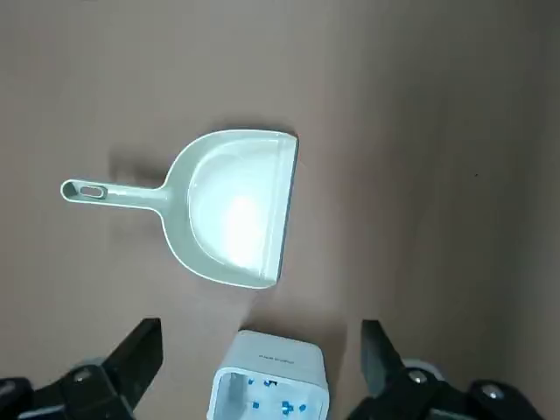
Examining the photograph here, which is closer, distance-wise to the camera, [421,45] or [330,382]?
[421,45]

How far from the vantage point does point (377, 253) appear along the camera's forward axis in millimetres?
517

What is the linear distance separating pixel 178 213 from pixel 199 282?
11.5cm

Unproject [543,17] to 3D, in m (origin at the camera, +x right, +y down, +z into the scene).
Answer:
(0.357, -0.268, 0.461)

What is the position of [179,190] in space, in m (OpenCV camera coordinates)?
(-0.156, -0.038, 0.521)

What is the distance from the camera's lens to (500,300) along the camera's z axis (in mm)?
514

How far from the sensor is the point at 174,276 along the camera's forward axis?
0.542 meters

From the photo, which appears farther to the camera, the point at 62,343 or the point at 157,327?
the point at 62,343

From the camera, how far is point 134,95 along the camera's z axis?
509mm

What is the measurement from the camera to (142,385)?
0.400ft

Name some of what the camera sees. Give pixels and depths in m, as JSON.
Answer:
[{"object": "dustpan", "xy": [237, 211], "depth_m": 0.520}]

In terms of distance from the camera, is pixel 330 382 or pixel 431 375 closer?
pixel 431 375

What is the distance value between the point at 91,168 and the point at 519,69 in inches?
25.43

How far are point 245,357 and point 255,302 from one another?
0.329 ft

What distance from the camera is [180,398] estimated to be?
0.569 metres

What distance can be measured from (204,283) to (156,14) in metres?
0.410

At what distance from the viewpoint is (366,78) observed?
1.592 ft

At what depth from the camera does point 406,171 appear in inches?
19.63
